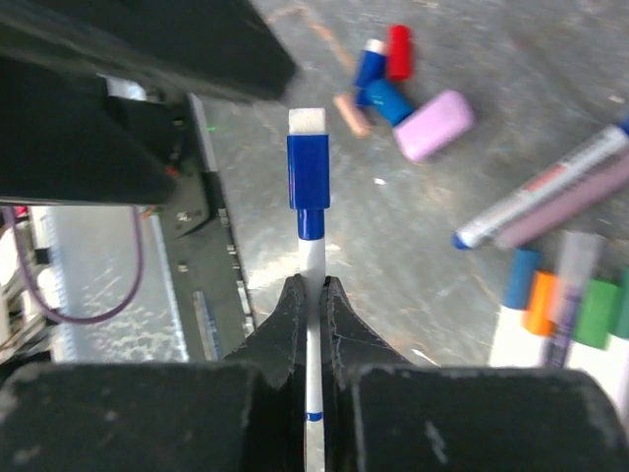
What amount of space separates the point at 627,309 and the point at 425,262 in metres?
0.103

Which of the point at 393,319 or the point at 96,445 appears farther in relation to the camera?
the point at 393,319

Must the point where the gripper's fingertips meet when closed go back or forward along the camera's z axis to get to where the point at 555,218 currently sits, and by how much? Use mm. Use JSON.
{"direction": "forward", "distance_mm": 51}

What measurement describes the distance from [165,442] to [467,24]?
0.849 feet

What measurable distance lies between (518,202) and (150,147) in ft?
1.052

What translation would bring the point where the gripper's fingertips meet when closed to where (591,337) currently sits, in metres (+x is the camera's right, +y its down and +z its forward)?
(0.126, 0.029, 0.041)

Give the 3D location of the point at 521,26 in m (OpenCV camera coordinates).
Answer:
(0.105, -0.107, 0.213)

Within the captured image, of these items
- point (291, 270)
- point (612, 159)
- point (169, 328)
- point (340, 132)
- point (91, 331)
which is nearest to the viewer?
point (612, 159)

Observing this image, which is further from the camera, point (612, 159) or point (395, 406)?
point (612, 159)

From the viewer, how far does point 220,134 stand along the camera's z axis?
0.392 metres

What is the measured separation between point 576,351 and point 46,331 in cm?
81.8

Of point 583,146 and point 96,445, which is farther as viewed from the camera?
point 583,146

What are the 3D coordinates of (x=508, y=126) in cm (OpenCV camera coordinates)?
(10.1, -5.7, 21.9)

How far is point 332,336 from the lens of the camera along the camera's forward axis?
0.301 feet

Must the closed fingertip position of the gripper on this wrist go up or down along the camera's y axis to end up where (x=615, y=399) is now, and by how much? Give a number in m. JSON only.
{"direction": "down", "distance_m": 0.056}

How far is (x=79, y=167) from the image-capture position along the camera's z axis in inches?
6.05

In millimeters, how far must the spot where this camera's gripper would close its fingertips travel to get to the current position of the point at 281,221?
196

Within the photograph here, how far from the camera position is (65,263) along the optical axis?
27.37 inches

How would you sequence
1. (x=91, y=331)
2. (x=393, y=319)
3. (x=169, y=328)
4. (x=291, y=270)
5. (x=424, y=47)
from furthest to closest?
(x=91, y=331), (x=169, y=328), (x=291, y=270), (x=393, y=319), (x=424, y=47)

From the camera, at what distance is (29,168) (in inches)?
5.69

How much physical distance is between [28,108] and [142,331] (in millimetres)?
406

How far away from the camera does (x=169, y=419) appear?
3.2cm

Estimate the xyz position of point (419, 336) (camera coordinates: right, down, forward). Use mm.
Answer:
(65, 62, 260)

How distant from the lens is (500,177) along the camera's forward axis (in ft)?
0.733

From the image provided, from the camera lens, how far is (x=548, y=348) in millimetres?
206

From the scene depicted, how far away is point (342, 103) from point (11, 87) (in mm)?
185

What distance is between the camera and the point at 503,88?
22.0 centimetres
